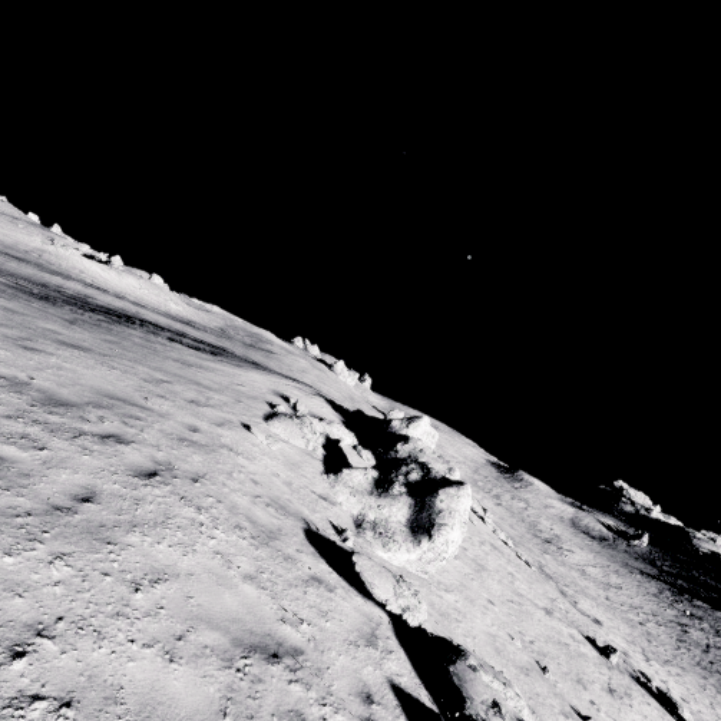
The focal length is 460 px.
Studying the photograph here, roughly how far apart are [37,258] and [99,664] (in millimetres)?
38545

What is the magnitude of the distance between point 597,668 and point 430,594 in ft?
27.9

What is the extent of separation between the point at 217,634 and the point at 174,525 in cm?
164

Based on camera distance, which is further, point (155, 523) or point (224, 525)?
point (224, 525)

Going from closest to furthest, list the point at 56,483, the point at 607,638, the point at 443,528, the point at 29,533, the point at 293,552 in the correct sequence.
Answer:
1. the point at 29,533
2. the point at 56,483
3. the point at 293,552
4. the point at 443,528
5. the point at 607,638

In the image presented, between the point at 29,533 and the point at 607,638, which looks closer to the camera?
the point at 29,533

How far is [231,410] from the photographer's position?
12533 mm

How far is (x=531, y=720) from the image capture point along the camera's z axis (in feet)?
24.7

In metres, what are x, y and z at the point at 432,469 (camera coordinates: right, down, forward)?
(1.98, 3.06, 13.35)

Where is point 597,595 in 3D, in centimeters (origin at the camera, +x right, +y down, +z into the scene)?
(2092, 2086, 4358)

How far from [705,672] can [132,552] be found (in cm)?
4777

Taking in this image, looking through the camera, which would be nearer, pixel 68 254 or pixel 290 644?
pixel 290 644

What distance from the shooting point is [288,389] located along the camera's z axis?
19296 mm

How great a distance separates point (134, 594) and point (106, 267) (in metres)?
44.1

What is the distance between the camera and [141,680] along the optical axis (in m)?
3.89

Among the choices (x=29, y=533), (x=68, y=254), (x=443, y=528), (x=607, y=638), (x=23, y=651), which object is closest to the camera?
(x=23, y=651)

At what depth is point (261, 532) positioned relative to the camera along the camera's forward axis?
7.69 meters

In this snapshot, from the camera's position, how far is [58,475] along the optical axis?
5.65 meters

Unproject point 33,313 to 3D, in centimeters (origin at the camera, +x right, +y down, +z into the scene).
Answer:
(-908, -131, 1214)

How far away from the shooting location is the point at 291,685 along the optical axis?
5006 millimetres

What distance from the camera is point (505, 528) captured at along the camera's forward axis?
45.4 meters

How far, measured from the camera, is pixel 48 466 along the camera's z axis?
5.71 metres

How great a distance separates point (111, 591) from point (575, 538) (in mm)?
78847
